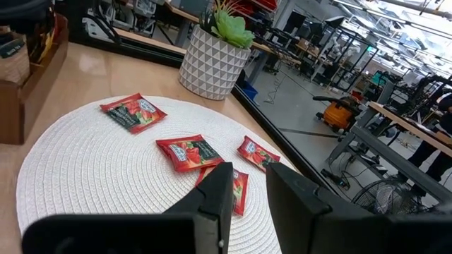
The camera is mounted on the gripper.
Still short of the red tea sachet @ (132, 111) after the jaws advance 10 cm straight ahead?
=> yes
What side-to-side motion aligns the claw with the red tea sachet @ (132, 111) (centimetres)? Digits only. Use signs: + is right.
=> -14.9
